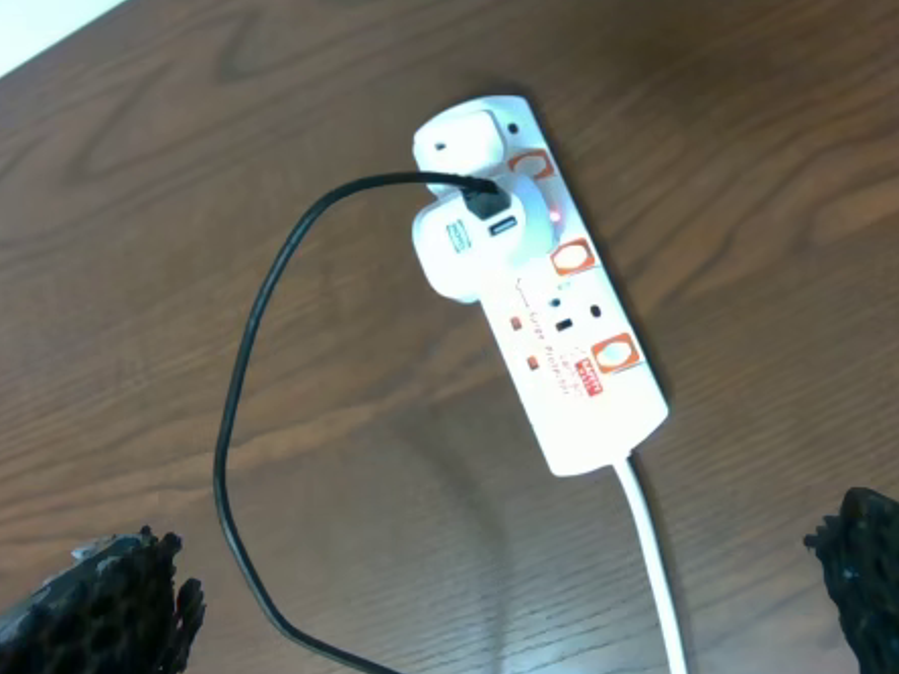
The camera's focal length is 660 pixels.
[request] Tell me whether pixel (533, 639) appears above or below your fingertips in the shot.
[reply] below
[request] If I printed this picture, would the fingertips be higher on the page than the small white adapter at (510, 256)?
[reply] no
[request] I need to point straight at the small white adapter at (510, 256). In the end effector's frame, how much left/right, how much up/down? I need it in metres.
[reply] 0.016 right, 0.031 down
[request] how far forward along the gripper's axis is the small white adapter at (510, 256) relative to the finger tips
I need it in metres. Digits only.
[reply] 0.235
